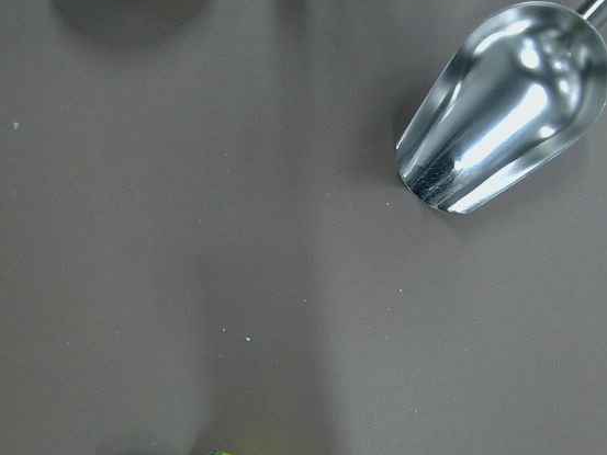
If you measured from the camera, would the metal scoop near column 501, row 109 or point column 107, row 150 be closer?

the metal scoop near column 501, row 109

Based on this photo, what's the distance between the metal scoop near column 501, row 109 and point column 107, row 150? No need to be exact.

29 cm

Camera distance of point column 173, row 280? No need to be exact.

38 cm

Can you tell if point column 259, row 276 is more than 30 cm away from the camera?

yes

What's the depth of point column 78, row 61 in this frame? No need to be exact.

40 cm

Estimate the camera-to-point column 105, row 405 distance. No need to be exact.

39 cm

